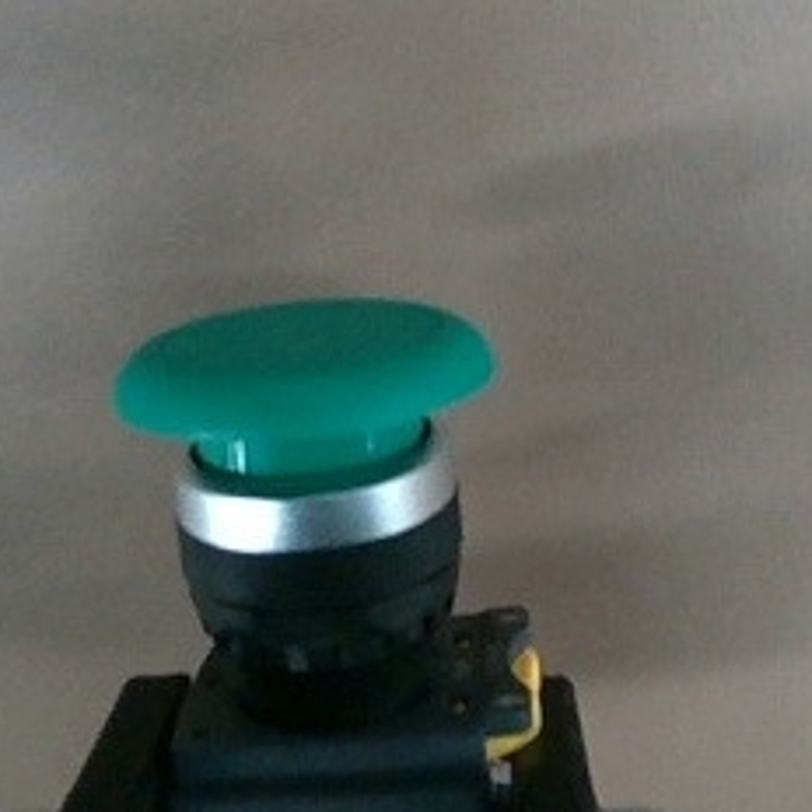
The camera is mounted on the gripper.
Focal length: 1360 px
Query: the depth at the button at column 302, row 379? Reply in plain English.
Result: The button at column 302, row 379 appears at a camera distance of 13.7 centimeters.
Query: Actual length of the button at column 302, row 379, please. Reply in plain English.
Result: The longest measurement of the button at column 302, row 379 is around 3.8 centimeters.
